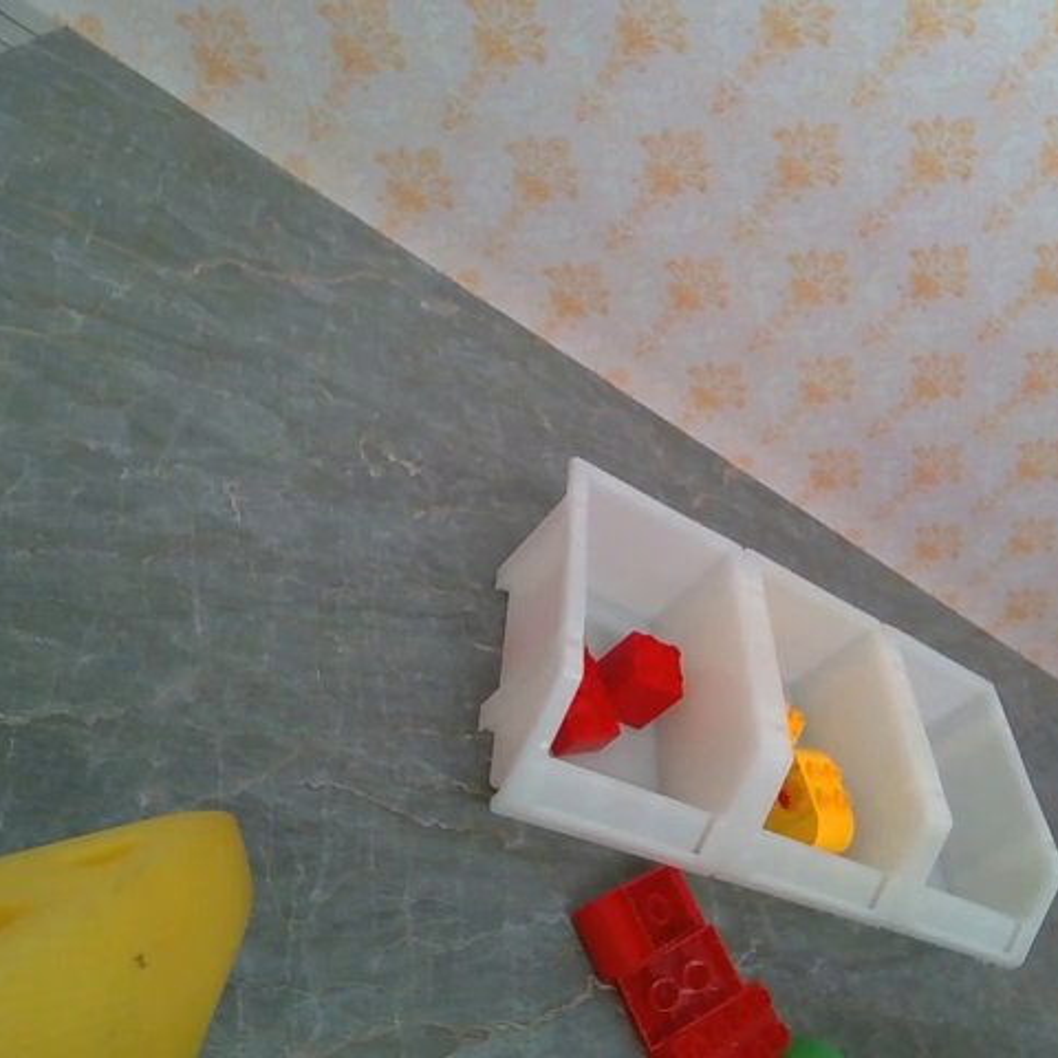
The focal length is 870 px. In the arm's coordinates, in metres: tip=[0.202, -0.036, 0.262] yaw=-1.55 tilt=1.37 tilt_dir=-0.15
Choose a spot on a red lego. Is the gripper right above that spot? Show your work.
Red lego: at (640, 671)
Spot straight below the gripper: below the image
Offset right in the image ≈ 0.152 m
Offset up in the image ≈ 0.244 m
Image right, in the arm's axes = (cos(yaw), sin(yaw)) = (cos(-1.55), sin(-1.55)) = (0.021, -1.000)
Image up, in the arm's axes = (-sin(yaw), cos(yaw)) = (1.000, 0.021)
Move = offset right × image right + offset up × image up = 0.152 × (0.021, -1.000) + 0.244 × (1.000, 0.021) = (0.247, -0.147) m
Target = tip + move = (0.202, -0.036) + (0.247, -0.147) = (0.449, -0.183) m
Distance to move = √(0.247² + (-0.147)²) = 0.287 m
Lined up (within 0.02 m)? 0.287 ≥ 0.02, so no
